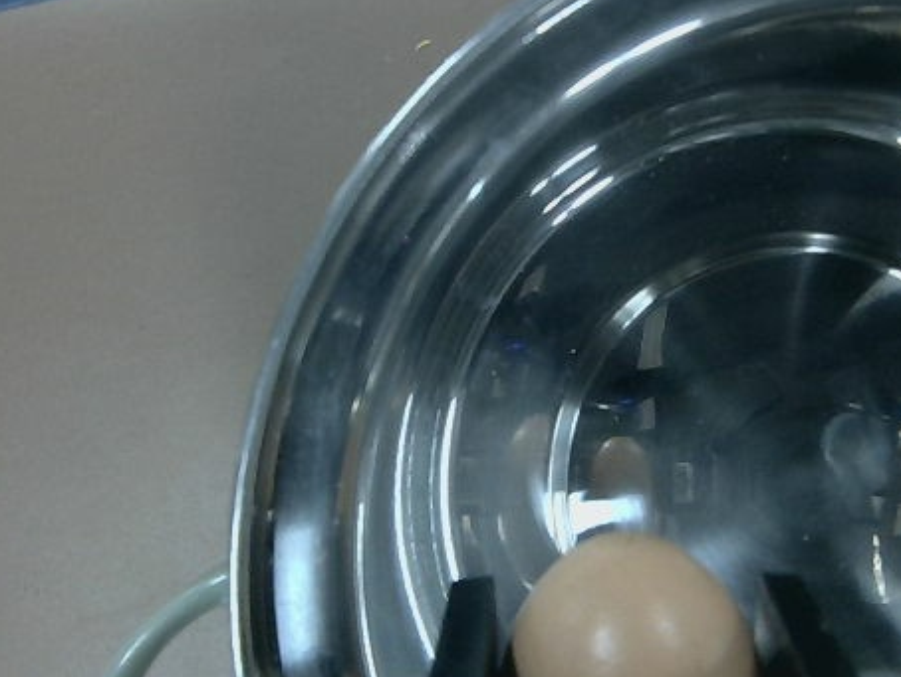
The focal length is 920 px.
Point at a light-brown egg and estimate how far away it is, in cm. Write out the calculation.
Position in the image: (634, 650)
Endpoints: (518, 676), (752, 646)
Size in pixels = sqrt((752 - 518)^2 + (676 - 646)^2) = 236 px
Physical size: about 3.5 cm
Distance = focal length * physical size / size in pixels = 920 * 3.5 / 236 = 13.6 cm
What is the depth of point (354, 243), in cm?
16.2
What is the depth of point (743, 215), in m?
0.243
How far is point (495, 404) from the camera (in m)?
0.236
